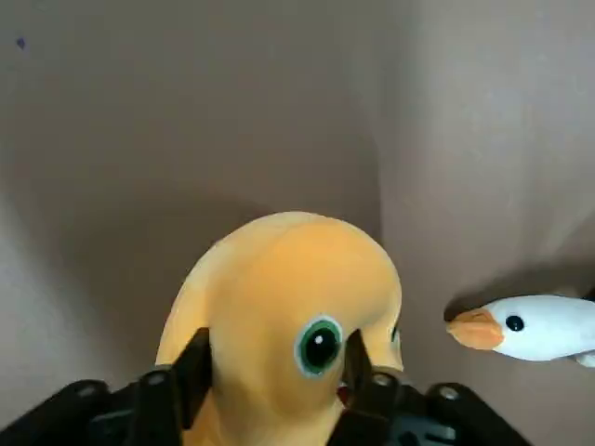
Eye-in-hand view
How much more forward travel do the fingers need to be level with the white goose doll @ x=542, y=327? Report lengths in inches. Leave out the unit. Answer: 3.8
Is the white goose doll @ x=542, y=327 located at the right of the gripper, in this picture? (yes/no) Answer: Yes
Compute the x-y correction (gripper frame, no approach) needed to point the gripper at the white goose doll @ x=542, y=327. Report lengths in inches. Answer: 7.1 to the right and 1.3 down
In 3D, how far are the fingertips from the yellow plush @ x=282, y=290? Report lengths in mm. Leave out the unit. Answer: 41
